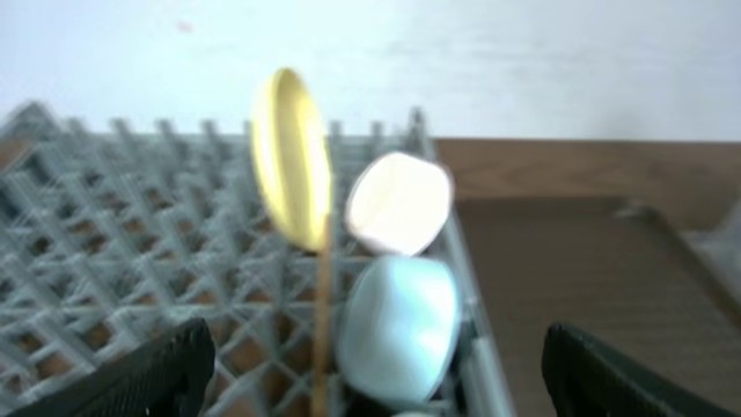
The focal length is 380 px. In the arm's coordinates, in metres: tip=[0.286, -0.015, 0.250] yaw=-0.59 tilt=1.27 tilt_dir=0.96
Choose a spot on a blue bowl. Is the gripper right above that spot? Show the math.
Blue bowl: at (398, 324)
Going straight down, the gripper lands: below the picture
Error right in the picture ~ 0.026 m
Error up in the picture ~ 0.082 m
Picture right, in the arm's axes = (cos(yaw), sin(yaw)) = (cos(-0.59), sin(-0.59)) = (0.831, -0.556)
Picture up, in the arm's axes = (-sin(yaw), cos(yaw)) = (0.556, 0.831)
Move = error right * picture right + error up * picture up = 0.026 * (0.831, -0.556) + 0.082 * (0.556, 0.831) = (0.067, 0.054) m
New position = tip + move = (0.286, -0.015) + (0.067, 0.054) = (0.353, 0.039) m
Distance to move = sqrt(0.067**2 + 0.054**2) = 0.086 m
Lined up (within 0.02 m)? 0.086 >= 0.02, so no
